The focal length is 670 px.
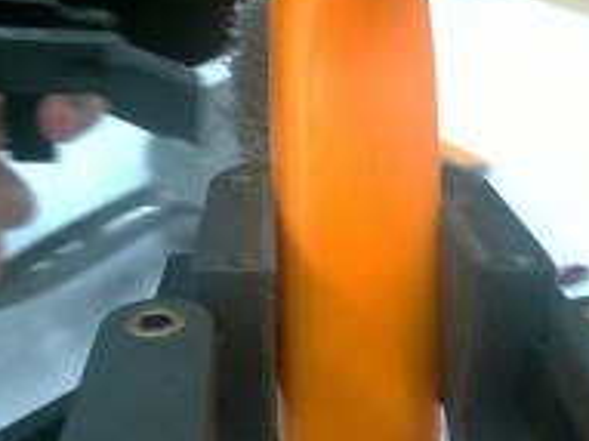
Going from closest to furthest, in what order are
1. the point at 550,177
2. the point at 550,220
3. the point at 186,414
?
the point at 186,414, the point at 550,220, the point at 550,177

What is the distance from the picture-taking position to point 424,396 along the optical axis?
0.088 m

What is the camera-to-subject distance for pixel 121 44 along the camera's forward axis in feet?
0.732

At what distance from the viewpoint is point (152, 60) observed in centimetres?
22.4

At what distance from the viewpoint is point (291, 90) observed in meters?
0.082

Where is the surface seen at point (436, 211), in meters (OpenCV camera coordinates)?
(0.019, -0.001, 0.088)

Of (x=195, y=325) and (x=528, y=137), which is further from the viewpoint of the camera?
(x=528, y=137)

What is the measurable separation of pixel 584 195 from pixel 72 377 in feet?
0.852

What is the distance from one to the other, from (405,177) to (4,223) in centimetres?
21.3

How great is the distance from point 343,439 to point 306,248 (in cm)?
2.5

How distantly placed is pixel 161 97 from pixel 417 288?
0.516 ft

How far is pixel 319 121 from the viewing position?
3.10 inches

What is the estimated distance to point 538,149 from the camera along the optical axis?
0.368 m

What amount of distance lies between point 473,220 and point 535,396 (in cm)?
2.3

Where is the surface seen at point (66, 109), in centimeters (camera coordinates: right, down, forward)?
(-7.8, -3.8, 23.0)

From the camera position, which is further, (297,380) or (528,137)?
(528,137)

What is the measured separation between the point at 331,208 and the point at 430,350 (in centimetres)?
2.5

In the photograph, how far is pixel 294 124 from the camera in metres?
0.081

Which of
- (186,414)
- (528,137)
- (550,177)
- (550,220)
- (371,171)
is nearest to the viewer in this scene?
(186,414)

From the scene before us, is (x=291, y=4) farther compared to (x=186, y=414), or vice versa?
(x=291, y=4)

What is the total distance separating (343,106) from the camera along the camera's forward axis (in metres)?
0.079

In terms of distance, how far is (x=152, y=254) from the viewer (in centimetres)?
35.9

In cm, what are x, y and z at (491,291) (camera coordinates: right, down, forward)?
(2.2, 0.8, 7.6)
